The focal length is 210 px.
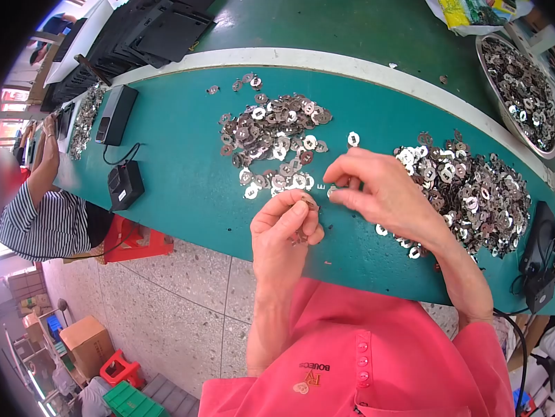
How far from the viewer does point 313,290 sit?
14.62 inches

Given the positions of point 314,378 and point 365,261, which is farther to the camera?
point 365,261

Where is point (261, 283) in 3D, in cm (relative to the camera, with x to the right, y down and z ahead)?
(-1.9, 8.5, 23.1)

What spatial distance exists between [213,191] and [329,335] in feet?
0.87

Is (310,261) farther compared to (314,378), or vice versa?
(310,261)

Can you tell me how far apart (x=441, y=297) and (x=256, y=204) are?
323 mm

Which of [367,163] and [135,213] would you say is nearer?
[367,163]

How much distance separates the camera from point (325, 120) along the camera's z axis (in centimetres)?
26.3

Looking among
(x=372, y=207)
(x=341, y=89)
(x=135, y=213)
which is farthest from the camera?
(x=135, y=213)

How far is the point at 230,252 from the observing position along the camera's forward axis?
0.31 metres

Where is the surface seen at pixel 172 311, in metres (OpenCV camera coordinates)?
(-0.781, 0.717, 1.279)

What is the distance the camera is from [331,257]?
0.28 meters

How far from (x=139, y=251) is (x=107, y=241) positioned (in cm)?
26.4

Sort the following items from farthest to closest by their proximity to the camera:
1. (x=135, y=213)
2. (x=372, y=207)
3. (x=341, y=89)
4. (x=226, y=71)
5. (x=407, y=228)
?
(x=135, y=213), (x=226, y=71), (x=341, y=89), (x=372, y=207), (x=407, y=228)

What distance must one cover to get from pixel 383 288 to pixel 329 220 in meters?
0.13

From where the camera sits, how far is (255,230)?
24.2cm

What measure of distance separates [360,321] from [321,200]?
20.3 centimetres

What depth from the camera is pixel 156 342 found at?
4.580ft

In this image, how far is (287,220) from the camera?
0.22 metres

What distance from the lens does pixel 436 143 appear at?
0.23 meters

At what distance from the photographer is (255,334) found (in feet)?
0.91

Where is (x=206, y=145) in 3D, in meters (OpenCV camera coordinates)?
(-0.109, -0.097, 0.305)

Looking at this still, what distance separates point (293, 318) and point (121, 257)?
3.057 feet
